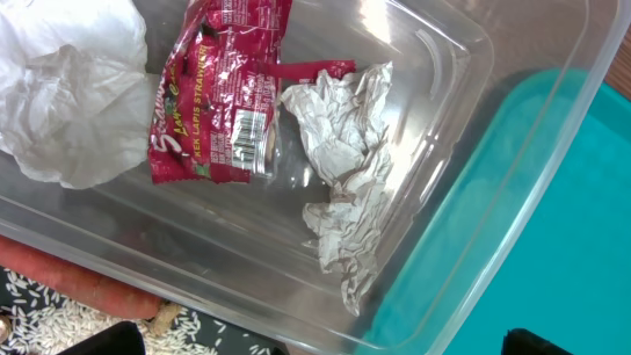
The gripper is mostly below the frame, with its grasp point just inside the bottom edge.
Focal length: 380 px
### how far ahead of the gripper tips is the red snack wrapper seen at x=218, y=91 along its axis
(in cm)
The red snack wrapper seen at x=218, y=91 is 13.6 cm ahead.

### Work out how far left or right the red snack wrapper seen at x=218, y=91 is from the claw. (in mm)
I'd say 55 mm to the left.

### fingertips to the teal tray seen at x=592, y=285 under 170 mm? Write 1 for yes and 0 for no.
0

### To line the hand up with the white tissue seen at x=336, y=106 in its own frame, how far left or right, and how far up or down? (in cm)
The sideways and vertical offset from the gripper's axis to the white tissue seen at x=336, y=106 is 0.8 cm to the right and 3.2 cm up.

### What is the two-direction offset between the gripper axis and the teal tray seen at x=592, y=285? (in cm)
In the gripper's own frame, pointing the fingers straight at the teal tray seen at x=592, y=285 calls for a shift of 20.5 cm to the right and 10.5 cm down.

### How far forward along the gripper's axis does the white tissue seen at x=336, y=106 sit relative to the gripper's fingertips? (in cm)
Close to 14.2 cm.

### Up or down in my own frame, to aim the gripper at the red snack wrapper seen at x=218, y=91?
For pointing at the red snack wrapper seen at x=218, y=91, the required vertical shift in the tool frame is up.

